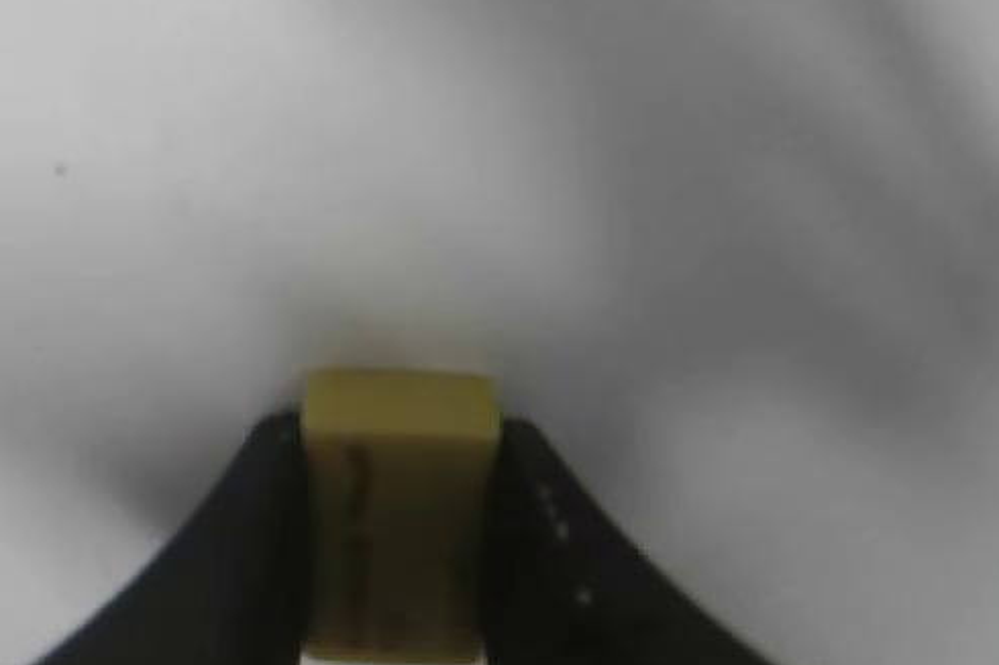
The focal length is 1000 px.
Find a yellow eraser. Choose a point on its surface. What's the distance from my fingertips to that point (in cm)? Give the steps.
Where the fingertips would meet: at (391, 492), depth: about 12.0 cm
Yellow eraser: at (398, 510), depth: about 10.9 cm
Ahead = object depth - fingertip depth = 10.9 - 12.0 = -1.1 cm
Right of the fingertips: about 0.0 cm
Down from the fingertips: about -0.1 cm
Straight-line distance = sqrt(ahead^2 + right^2 + down^2) = sqrt((-1.1)^2 + 0.0^2 + (-0.1)^2) = 1.1 cm
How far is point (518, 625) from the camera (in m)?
0.097
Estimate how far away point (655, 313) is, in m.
0.111
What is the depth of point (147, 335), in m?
0.111
